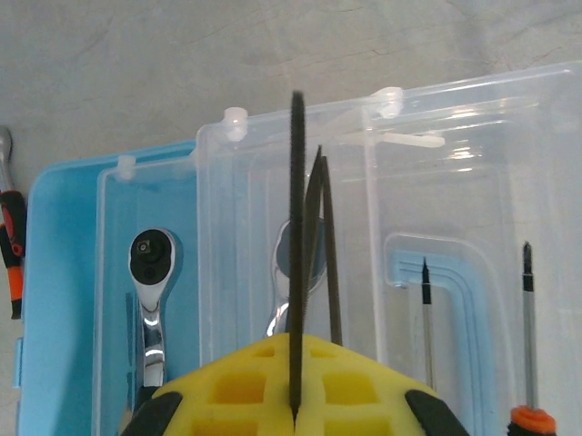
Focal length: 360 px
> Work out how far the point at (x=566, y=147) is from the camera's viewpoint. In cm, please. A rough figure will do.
It's about 20 cm away.
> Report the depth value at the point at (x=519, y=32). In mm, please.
Its depth is about 219 mm.
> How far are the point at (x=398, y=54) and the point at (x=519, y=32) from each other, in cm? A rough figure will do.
Straight line: 7 cm.
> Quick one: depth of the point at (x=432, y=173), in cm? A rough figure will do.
About 23 cm.
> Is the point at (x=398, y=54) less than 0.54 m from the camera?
Yes.
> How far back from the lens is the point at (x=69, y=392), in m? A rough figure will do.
Approximately 0.26 m.
